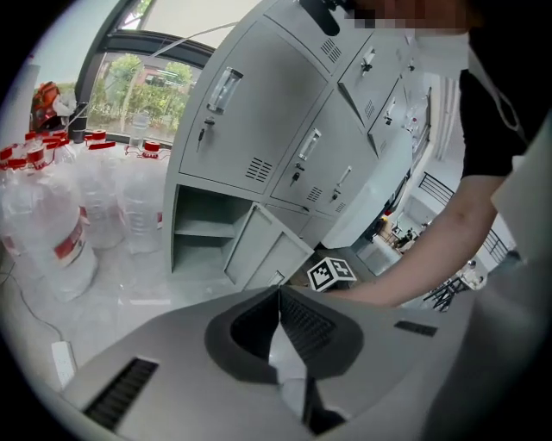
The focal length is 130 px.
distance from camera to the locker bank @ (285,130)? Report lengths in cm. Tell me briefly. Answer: The camera is separated from the locker bank @ (285,130) by 32.6 cm.
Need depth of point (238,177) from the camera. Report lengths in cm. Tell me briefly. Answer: The estimated depth of point (238,177) from the camera is 35.7 cm.
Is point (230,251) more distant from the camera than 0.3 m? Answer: yes
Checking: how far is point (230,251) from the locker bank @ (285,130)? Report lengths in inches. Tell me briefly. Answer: The 3D distance between point (230,251) and the locker bank @ (285,130) comes to 22.7 in.
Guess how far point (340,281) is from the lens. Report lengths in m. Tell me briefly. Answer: The distance between the lens and point (340,281) is 0.242 m.
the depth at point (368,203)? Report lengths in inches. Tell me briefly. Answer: Seen from the camera, point (368,203) lies at a depth of 30.4 in.
